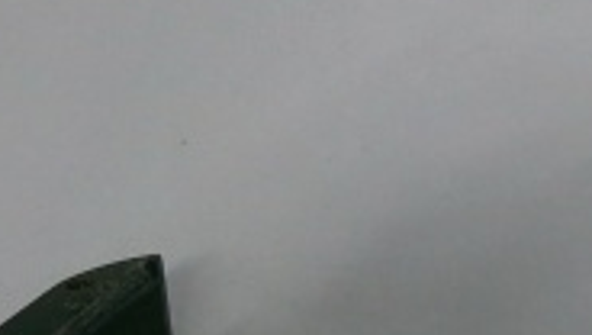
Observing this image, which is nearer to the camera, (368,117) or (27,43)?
(368,117)

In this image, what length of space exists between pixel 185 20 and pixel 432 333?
7.6 cm

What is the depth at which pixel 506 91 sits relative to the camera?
0.389 ft

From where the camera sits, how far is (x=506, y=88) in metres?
0.119

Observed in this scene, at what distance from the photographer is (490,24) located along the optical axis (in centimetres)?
12.7

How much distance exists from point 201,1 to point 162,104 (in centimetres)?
2.4

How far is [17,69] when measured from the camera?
0.141m

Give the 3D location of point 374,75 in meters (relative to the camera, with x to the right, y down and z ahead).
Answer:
(0.014, -0.016, 0.126)

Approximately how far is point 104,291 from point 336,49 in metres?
0.068

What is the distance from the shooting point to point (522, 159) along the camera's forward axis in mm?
111

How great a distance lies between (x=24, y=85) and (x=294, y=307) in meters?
0.067

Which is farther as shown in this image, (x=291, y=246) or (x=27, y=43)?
(x=27, y=43)

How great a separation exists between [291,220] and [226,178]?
14 millimetres

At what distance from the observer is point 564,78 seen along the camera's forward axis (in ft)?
0.386

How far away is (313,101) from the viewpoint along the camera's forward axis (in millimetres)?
125

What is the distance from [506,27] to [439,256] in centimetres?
4.8

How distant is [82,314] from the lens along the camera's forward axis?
73mm

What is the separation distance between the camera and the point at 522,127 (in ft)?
0.375

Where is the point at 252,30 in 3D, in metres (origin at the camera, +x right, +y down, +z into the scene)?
(-0.007, -0.025, 0.136)

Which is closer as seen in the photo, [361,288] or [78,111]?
[361,288]

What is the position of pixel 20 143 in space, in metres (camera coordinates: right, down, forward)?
(-0.045, -0.004, 0.131)
